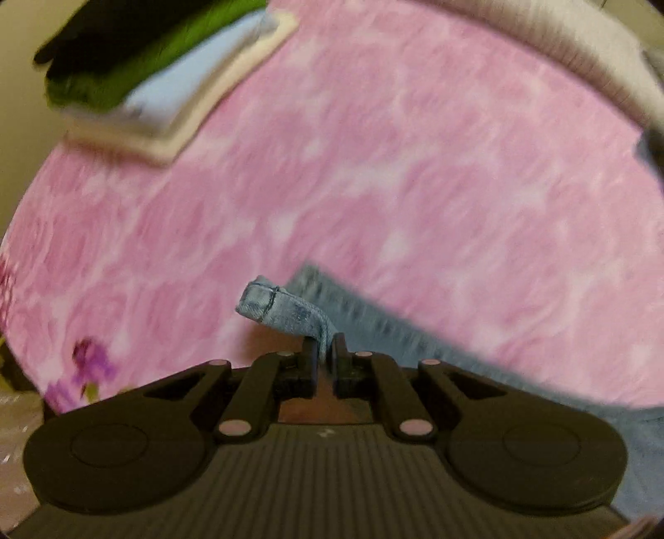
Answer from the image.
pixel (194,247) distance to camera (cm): 26
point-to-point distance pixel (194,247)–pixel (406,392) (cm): 23
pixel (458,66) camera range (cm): 36
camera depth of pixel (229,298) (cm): 24
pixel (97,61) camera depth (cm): 18
